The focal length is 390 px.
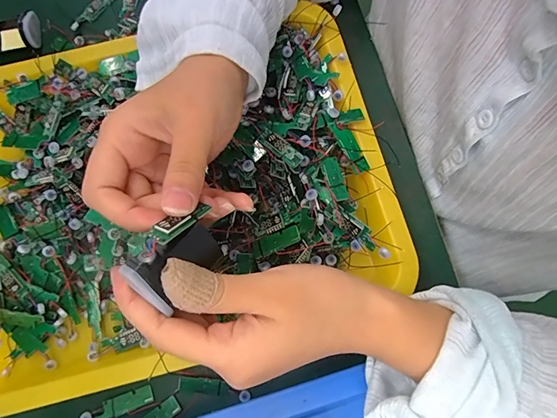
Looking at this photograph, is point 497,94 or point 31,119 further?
point 31,119

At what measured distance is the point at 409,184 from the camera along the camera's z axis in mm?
322

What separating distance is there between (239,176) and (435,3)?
0.543ft

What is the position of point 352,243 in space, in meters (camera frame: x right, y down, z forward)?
(0.049, 0.023, 0.264)

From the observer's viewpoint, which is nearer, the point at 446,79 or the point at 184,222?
the point at 184,222

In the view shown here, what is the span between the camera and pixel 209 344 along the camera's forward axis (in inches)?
6.67

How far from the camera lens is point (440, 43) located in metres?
0.269

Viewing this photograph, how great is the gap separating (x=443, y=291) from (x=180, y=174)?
6.28 inches

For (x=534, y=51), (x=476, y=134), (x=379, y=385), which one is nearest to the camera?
(x=534, y=51)

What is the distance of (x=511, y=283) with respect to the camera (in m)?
0.296

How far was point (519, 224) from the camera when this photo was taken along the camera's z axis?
0.891 feet

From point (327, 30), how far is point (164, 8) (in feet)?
0.434

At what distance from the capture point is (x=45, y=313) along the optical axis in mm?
276

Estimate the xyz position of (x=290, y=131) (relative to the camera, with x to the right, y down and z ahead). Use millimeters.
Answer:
(8, -55, 286)

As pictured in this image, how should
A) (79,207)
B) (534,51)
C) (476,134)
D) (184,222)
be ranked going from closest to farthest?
(184,222)
(534,51)
(476,134)
(79,207)

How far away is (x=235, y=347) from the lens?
0.552 feet

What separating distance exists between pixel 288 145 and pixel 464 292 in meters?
0.144

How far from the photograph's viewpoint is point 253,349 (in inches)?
6.62

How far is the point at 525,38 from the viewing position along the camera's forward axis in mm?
211

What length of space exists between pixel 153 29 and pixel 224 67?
76 millimetres

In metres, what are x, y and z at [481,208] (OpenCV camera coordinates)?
(0.150, 0.000, 0.299)

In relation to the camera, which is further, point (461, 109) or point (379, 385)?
point (461, 109)
